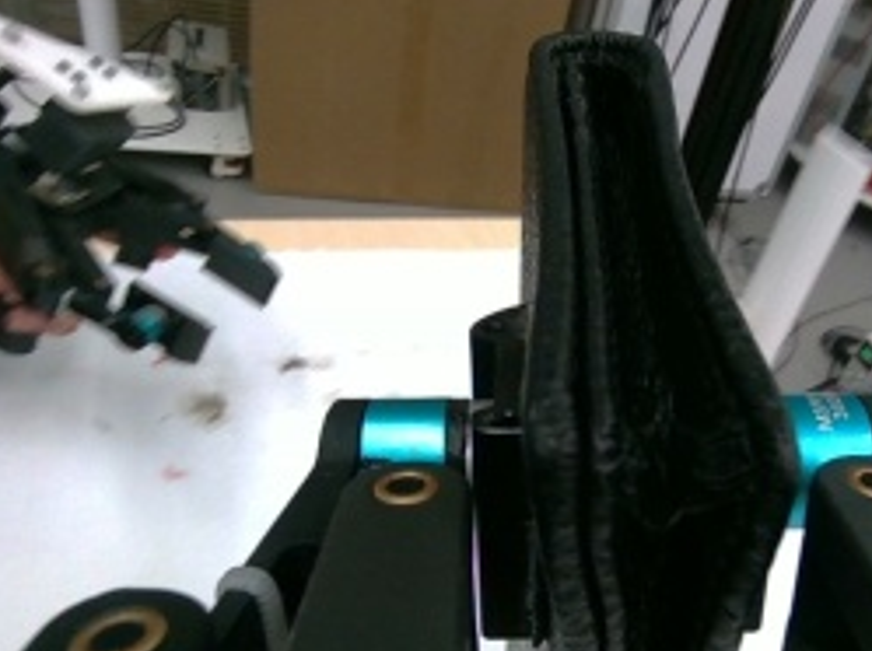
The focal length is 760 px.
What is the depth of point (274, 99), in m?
1.660
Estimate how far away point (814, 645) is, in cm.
7.7
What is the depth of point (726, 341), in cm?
7.7
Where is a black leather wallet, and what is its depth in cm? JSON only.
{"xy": [656, 432], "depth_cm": 7.5}
